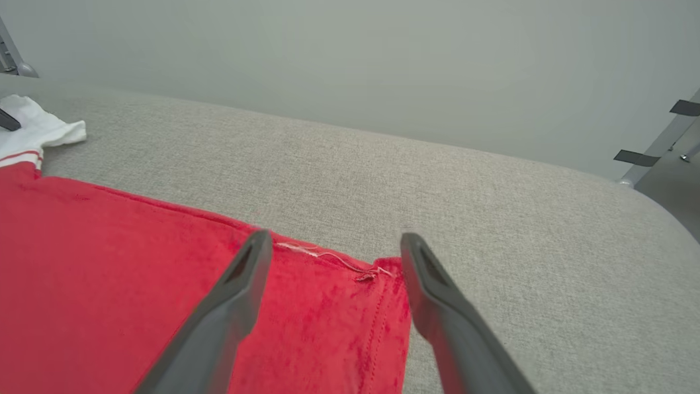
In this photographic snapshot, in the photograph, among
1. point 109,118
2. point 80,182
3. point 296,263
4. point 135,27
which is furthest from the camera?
point 135,27

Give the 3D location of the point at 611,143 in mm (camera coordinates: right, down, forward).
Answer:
(407, -83, 532)

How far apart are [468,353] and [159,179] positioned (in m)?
0.25

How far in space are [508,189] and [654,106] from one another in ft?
1.18

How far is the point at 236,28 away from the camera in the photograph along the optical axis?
1.662 ft

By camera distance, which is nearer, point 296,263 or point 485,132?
point 296,263

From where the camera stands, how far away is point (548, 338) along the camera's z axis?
0.637 ft

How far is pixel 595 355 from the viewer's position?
0.627 ft

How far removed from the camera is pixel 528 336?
0.19 meters

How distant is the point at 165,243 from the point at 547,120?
1.815 ft

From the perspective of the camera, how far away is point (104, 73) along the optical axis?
1.993ft

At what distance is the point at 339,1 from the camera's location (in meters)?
0.46

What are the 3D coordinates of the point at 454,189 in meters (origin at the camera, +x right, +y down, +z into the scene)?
(0.090, -0.006, 0.292)

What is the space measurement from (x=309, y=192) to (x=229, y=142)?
0.328ft

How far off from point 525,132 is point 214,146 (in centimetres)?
48.0

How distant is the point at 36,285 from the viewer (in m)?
0.16

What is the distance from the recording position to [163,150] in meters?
0.27

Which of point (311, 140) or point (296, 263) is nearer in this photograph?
point (296, 263)

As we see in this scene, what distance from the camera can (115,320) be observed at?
0.512 feet

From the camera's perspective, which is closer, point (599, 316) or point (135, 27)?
point (599, 316)

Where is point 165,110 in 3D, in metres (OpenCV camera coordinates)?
(-0.195, -0.092, 0.331)

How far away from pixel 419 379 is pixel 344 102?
18.58 inches

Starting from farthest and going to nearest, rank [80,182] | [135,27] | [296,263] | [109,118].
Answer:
[135,27] → [109,118] → [80,182] → [296,263]
